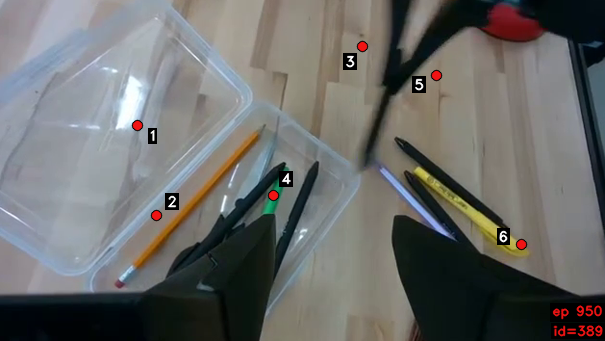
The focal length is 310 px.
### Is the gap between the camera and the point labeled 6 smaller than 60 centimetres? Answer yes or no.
Yes

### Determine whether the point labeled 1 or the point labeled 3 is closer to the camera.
The point labeled 1 is nearer the lens.

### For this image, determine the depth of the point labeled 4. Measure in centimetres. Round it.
30 centimetres, roughly.

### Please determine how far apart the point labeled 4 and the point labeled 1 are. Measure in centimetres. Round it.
About 16 centimetres, straight-line.

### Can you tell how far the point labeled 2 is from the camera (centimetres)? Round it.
Estimated at 29 centimetres.

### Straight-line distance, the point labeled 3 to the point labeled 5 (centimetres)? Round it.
About 10 centimetres apart.

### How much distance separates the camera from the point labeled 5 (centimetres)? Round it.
Close to 37 centimetres.

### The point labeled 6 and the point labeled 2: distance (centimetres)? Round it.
Best guess: 36 centimetres.

